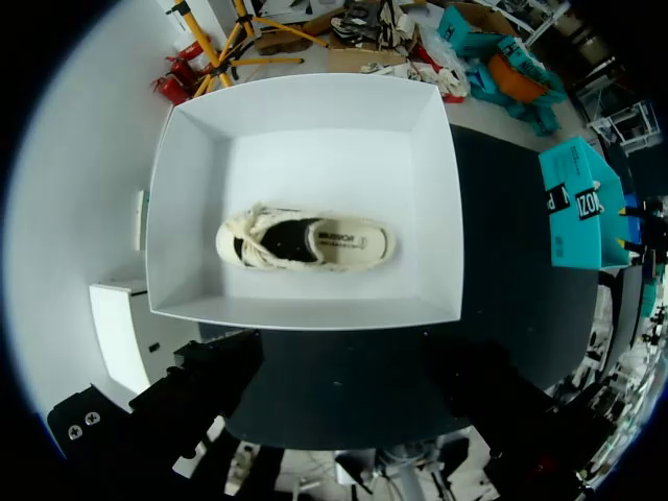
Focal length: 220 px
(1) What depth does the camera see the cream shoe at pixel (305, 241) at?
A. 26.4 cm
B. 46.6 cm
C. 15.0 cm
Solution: A. 26.4 cm
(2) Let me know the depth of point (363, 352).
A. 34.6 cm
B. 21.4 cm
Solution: A. 34.6 cm
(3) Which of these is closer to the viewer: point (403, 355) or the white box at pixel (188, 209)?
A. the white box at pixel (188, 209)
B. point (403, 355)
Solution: A. the white box at pixel (188, 209)
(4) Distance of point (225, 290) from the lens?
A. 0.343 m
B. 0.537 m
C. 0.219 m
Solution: A. 0.343 m
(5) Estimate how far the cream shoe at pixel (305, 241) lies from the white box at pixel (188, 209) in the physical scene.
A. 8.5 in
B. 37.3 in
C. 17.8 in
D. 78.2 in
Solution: A. 8.5 in
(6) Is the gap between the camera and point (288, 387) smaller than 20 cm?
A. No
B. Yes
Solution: A. No
